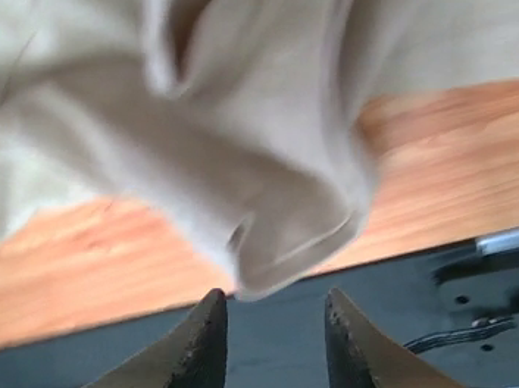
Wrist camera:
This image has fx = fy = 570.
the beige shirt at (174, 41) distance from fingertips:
3.0in.
